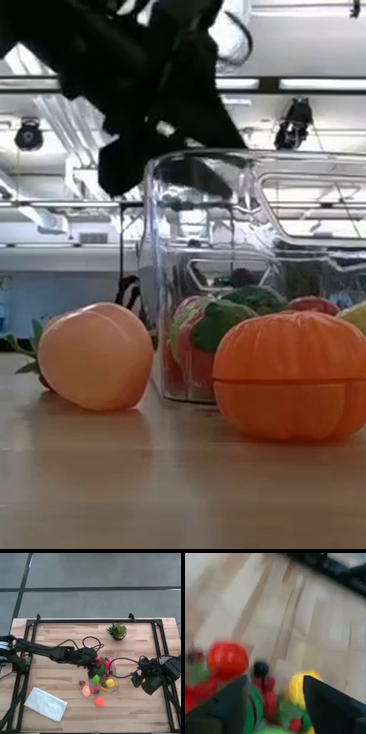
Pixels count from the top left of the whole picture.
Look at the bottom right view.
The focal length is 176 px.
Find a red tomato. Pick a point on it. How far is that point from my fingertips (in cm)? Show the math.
Where the fingertips would meet: pixel (276, 682), depth ≈ 11.0 cm
Red tomato: pixel (227, 659), depth ≈ 20.8 cm
Forward = object depth − fingertip depth = 20.8 − 11.0 = 9.8 cm
Right of the fingertips ≈ -4.9 cm
Down from the fingertips ≈ -1.0 cm
Total distance = √(forward² + right² + down²) = √(9.8² + (-4.9)² + (-1.0)²) = 11.0 cm
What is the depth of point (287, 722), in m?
0.214
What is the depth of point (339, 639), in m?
0.362
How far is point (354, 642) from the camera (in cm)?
37.2
